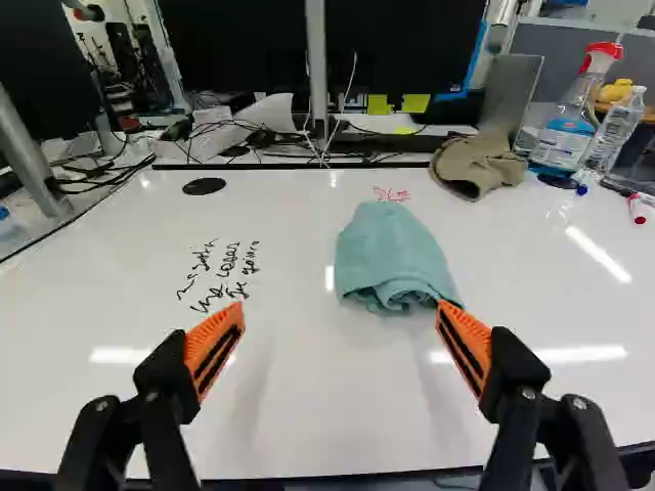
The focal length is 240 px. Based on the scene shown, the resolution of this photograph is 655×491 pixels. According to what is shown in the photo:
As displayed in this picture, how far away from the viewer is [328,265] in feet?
1.138

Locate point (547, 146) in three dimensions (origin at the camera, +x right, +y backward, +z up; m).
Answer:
(0.494, -0.565, 0.253)

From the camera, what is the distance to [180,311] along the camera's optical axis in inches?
11.05

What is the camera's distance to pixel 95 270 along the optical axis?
0.324 m

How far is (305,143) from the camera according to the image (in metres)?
0.718

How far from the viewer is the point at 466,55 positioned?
2.050 feet

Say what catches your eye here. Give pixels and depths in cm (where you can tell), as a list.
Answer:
- clear plastic spray bottle (563, 139)
- soft blue-green cloth towel (393, 257): 27.4 cm
- broad flat black monitor (410, 47): 60.1 cm
- slim clear plastic bottle (618, 129)
- hard white tabletop (307, 410): 20.6 cm
- flat black oval disc (205, 185): 53.3 cm

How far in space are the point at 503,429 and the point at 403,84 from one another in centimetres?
78.7

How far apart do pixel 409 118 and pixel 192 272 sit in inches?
41.69

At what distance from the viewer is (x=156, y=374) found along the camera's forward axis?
108 mm

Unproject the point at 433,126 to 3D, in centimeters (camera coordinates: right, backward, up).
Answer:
(36.8, -92.7, 48.8)

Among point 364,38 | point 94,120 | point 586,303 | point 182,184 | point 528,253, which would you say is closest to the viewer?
point 586,303

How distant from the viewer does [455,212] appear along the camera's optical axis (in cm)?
46.6

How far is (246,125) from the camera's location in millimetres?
750

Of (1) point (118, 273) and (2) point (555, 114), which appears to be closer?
(1) point (118, 273)

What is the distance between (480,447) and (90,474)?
0.236 m

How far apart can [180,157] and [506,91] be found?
3.016 feet

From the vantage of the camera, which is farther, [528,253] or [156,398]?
[528,253]
